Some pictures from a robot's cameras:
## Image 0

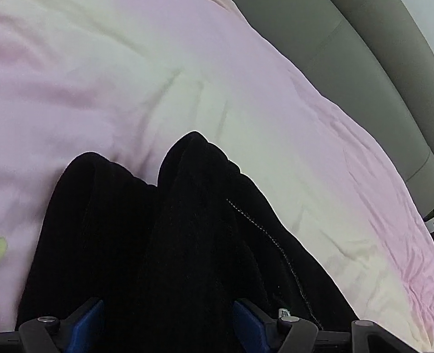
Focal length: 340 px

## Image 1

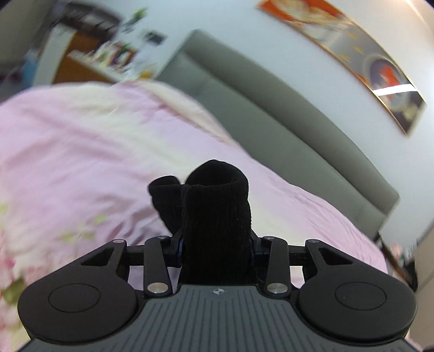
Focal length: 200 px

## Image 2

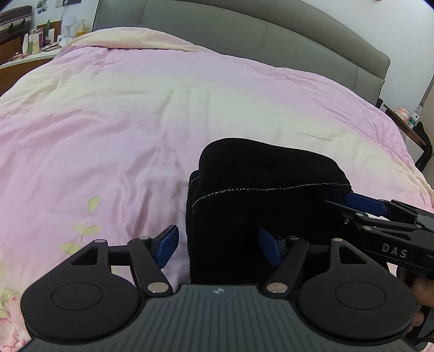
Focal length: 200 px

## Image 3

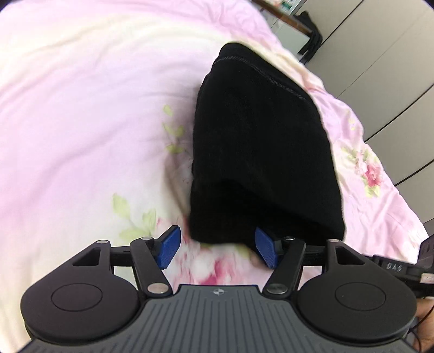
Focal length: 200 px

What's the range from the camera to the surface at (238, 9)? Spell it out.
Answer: fifty-nine centimetres
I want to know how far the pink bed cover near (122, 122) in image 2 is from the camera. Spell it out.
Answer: thirty centimetres
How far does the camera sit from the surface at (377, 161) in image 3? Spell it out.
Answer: forty-eight centimetres
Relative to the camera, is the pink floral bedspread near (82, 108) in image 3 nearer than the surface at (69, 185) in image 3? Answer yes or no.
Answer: no
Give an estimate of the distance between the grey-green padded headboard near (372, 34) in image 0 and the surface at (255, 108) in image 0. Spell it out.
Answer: eighty centimetres
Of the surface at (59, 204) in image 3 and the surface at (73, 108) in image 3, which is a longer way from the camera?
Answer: the surface at (73, 108) in image 3
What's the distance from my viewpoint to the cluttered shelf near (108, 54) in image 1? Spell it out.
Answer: one hundred sixteen centimetres
